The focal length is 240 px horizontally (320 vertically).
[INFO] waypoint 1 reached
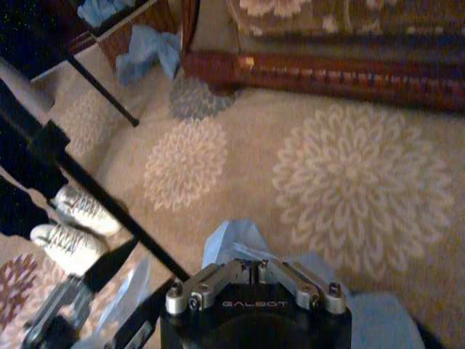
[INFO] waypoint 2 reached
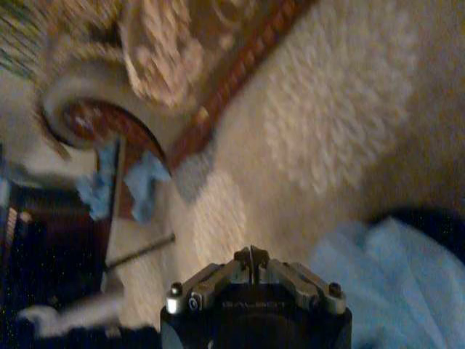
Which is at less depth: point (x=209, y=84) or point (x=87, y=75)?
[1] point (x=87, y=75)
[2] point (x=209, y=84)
1
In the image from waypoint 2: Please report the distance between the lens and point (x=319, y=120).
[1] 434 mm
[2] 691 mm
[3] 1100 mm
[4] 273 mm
2
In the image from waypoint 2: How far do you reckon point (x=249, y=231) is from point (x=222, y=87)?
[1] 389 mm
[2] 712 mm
1
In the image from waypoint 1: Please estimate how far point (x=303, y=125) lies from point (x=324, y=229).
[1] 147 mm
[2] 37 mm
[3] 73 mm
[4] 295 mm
4
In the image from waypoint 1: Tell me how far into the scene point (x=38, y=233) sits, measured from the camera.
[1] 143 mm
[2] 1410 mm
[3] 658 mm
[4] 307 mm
3
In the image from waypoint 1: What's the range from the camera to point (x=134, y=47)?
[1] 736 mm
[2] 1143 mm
2
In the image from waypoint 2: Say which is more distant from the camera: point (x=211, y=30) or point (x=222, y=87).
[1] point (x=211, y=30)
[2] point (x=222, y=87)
2
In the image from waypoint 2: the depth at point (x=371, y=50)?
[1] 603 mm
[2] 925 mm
1
